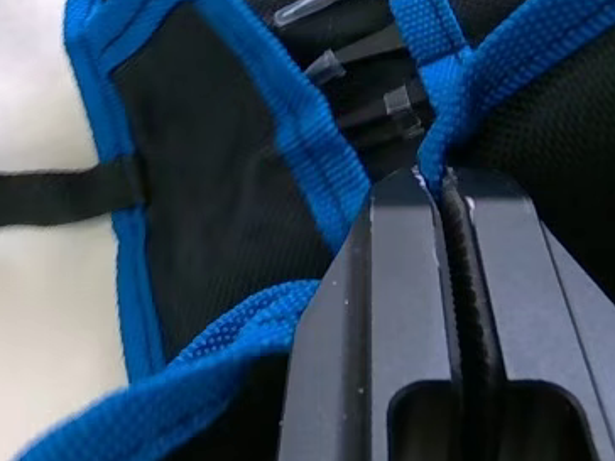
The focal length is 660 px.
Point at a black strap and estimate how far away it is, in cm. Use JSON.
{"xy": [39, 198], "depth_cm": 17.6}
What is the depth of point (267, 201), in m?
0.13
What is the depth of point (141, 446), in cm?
7.0
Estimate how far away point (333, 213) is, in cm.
12.4
